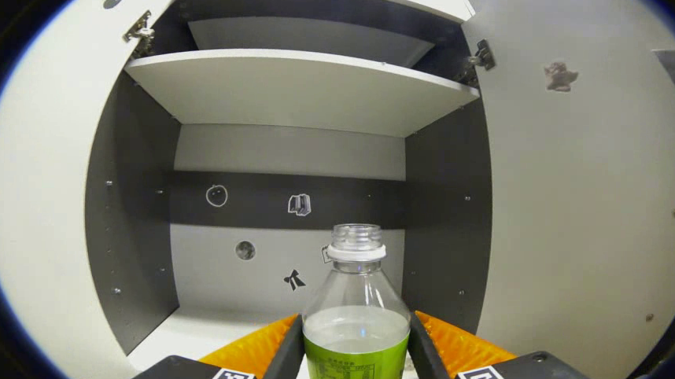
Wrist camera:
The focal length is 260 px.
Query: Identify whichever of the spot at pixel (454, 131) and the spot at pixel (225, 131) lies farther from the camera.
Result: The spot at pixel (225, 131) is the farther one.
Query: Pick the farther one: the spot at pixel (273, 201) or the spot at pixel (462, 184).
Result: The spot at pixel (273, 201) is farther.
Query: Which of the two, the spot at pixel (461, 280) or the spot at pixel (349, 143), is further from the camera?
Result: My answer is the spot at pixel (349, 143).
